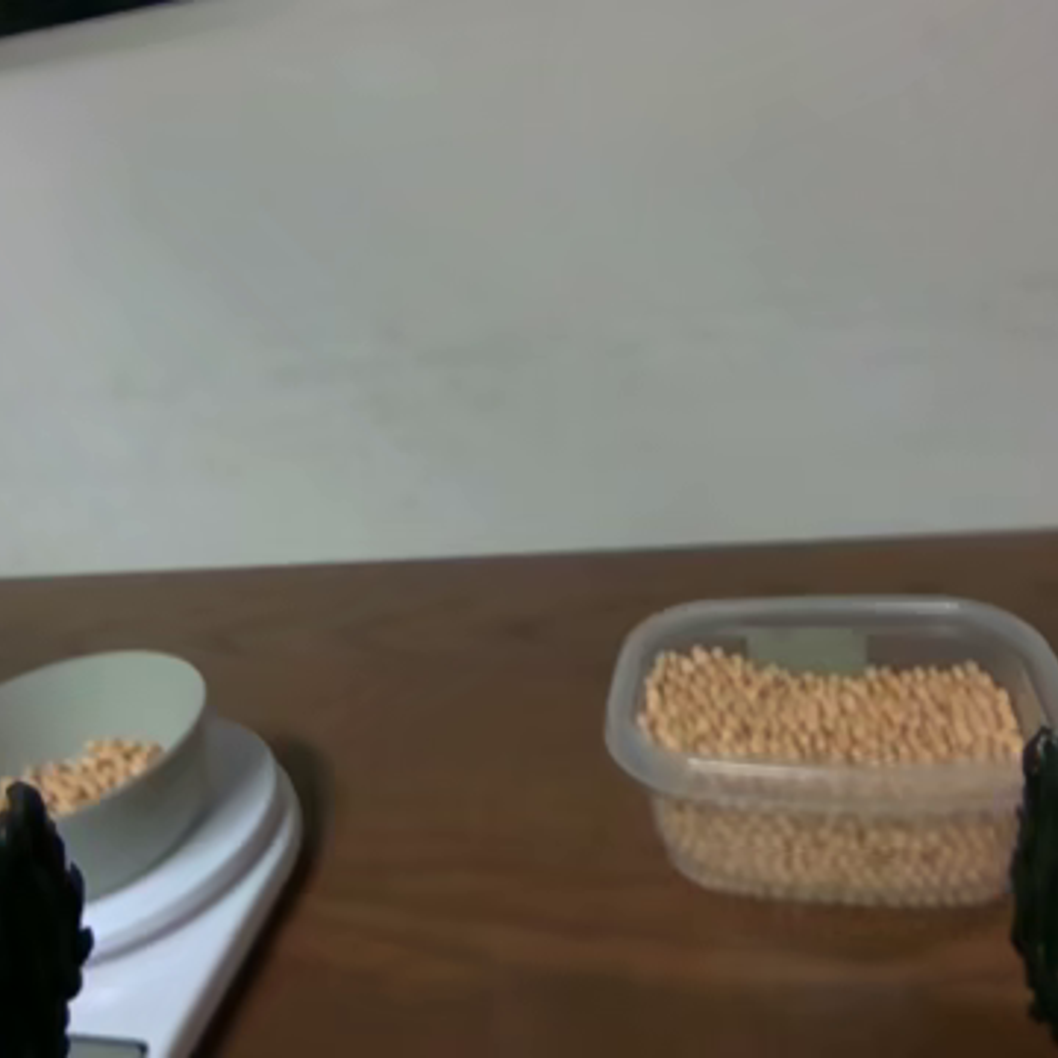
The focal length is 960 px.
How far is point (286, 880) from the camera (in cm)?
39.8
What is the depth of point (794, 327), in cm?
56.8
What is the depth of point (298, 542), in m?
0.695
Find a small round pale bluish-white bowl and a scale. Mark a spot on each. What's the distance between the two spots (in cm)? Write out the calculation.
Small round pale bluish-white bowl: pixel (107, 695), depth ≈ 41.9 cm
Scale: pixel (174, 924), depth ≈ 34.3 cm
Offset across the image ≈ 9.0 cm
Depth offset = 41.9 - 34.3 = 7.6 cm
Total distance = sqrt(offset across the image^2 + depth offset^2) = sqrt(9.0^2 + 7.6^2) = 11.8 cm
